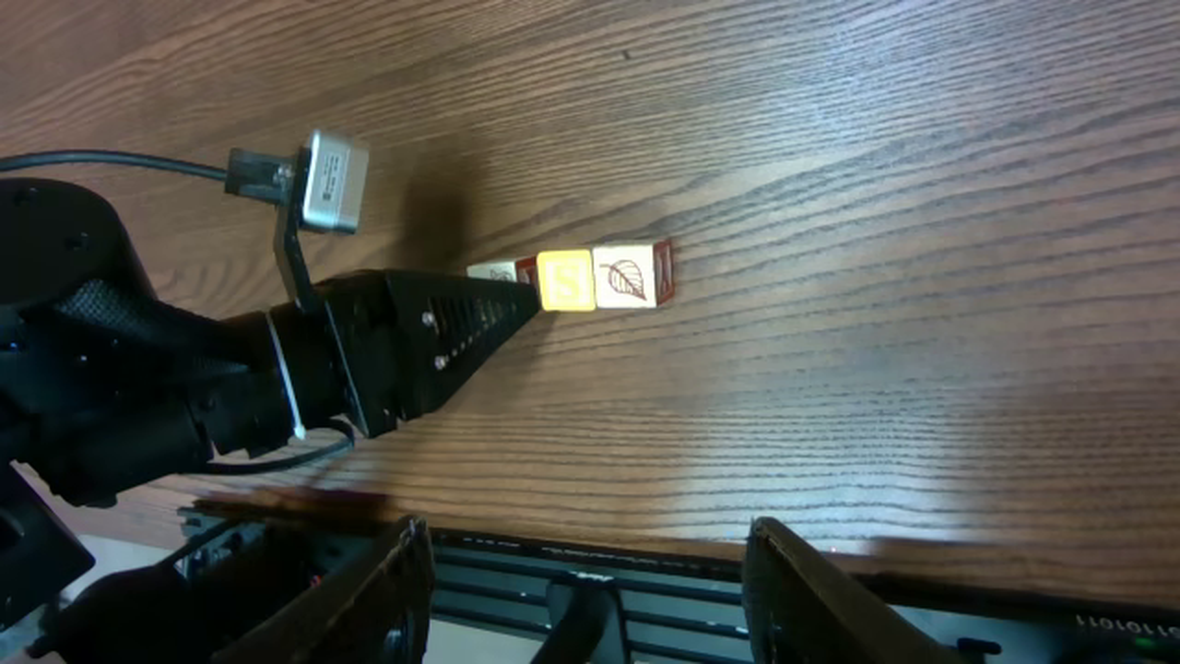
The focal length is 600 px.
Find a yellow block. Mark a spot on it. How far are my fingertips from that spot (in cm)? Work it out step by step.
Where the fingertips would meet: at (583, 549), depth ≈ 9.5 cm
Yellow block: at (563, 266), depth ≈ 29.5 cm
Ahead = object depth - fingertip depth = 29.5 - 9.5 = 20.0 cm
Right of the fingertips ≈ -1.0 cm
Down from the fingertips ≈ -6.6 cm
Distance = sqrt(ahead^2 + right^2 + down^2) = sqrt(20.0^2 + (-1.0)^2 + (-6.6)^2) = 21.1 cm
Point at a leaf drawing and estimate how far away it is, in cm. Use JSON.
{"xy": [624, 277], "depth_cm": 28.2}
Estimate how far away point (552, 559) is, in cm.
36.0
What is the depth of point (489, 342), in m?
0.29
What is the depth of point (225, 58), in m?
0.41
